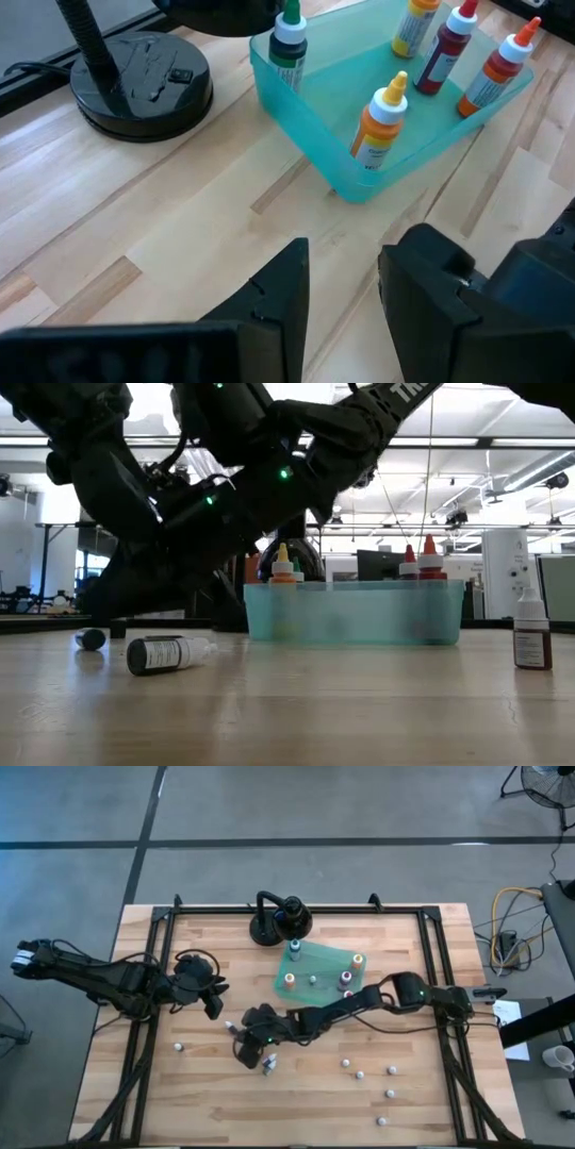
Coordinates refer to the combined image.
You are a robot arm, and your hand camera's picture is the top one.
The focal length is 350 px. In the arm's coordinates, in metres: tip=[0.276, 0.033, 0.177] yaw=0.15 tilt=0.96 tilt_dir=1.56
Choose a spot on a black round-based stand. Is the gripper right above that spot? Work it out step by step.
Black round-based stand: at (142, 79)
Spot straight below the gripper: (279, 352)
Offset right in the picture ≈ -0.149 m
Offset up in the picture ≈ 0.226 m
Picture right, in the arm's axes = (cos(yaw), sin(yaw)) = (cos(0.15), sin(0.15)) = (0.989, 0.149)
Picture up, in the arm's axes = (-sin(yaw), cos(yaw)) = (-0.149, 0.989)
Move = offset right · picture right + offset up · picture up = -0.149 · (0.989, 0.149) + 0.226 · (-0.149, 0.989) = (-0.181, 0.201) m
Goal = tip + move = (0.276, 0.033) + (-0.181, 0.201) = (0.095, 0.234) m
Length of the move = √((-0.181)² + 0.201²) = 0.270 m
Lined up (within 0.02 m)? 0.270 ≥ 0.02, so no
